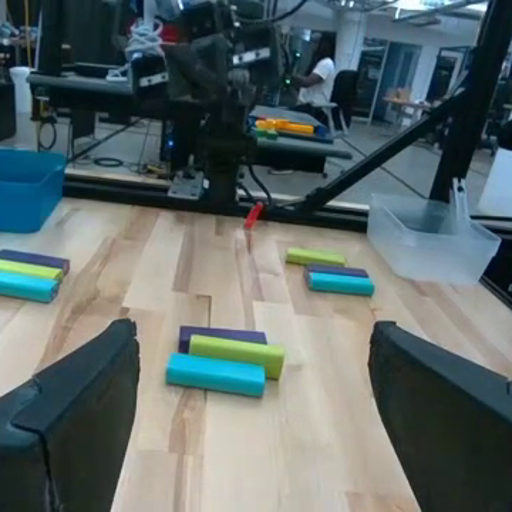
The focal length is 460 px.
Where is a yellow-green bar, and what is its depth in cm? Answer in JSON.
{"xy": [303, 256], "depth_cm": 59.6}
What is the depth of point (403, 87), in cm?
369.3
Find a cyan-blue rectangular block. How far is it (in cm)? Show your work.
Position in the image: (196, 371)
Opposite edges: (167, 367), (264, 382)
Apparent size = √((264 − 167)² + (382 − 367)²) = 98 px
Physical size ≈ 7.4 cm
Distance = focal length × physical size ÷ apparent size = 460 × 7.4 ÷ 98 = 34.7 cm
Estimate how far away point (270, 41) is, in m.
0.514
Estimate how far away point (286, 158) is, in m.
1.172
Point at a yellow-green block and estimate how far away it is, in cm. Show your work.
Position in the image: (259, 354)
Opposite edges: (190, 350), (283, 363)
Apparent size = √((283 − 190)² + (363 − 350)²) = 94 px
Physical size ≈ 7.5 cm
Distance = focal length × physical size ÷ apparent size = 460 × 7.5 ÷ 94 = 36.7 cm
